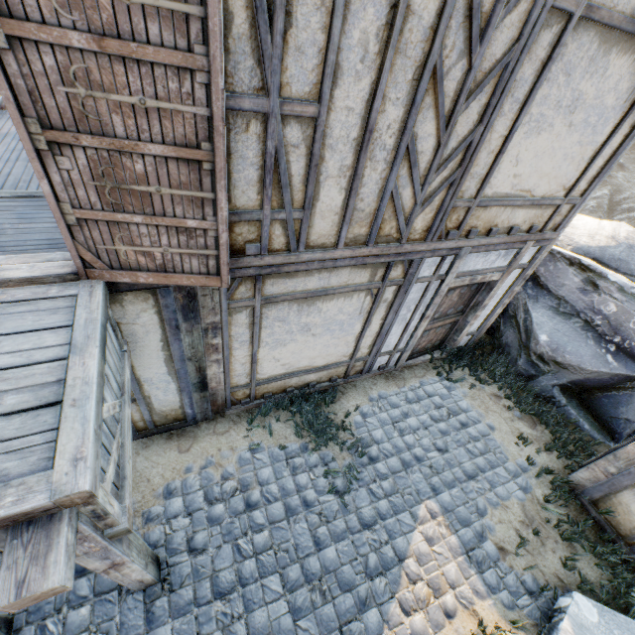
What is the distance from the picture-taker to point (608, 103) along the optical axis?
12.1ft

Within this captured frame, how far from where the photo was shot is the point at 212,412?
5141 mm

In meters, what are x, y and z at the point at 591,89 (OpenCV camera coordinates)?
(2.98, -2.47, 3.45)

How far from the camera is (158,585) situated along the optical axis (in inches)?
144

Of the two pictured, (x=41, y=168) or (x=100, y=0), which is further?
(x=41, y=168)

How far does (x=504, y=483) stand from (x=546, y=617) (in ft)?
5.30

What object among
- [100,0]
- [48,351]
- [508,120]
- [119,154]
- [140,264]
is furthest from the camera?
[508,120]

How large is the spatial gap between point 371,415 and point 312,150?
4.49 metres

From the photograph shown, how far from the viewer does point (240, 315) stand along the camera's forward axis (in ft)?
12.6

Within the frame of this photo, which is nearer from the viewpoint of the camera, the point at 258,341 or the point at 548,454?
the point at 258,341

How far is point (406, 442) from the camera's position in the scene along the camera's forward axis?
5.47m

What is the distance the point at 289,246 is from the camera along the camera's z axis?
3.39 metres

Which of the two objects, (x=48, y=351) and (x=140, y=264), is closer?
(x=48, y=351)

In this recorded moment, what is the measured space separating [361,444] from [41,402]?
4439mm

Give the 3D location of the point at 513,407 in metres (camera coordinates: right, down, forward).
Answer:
(3.83, 1.75, 6.20)

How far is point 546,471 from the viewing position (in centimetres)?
546

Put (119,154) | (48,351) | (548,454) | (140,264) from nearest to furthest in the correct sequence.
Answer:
(119,154)
(48,351)
(140,264)
(548,454)

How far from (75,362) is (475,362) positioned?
697 centimetres

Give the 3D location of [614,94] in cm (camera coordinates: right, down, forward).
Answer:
(339, -254, 362)

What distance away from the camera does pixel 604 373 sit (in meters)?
5.88

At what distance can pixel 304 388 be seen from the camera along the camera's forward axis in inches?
221

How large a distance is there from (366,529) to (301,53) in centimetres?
536

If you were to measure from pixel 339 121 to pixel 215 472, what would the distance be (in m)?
4.67
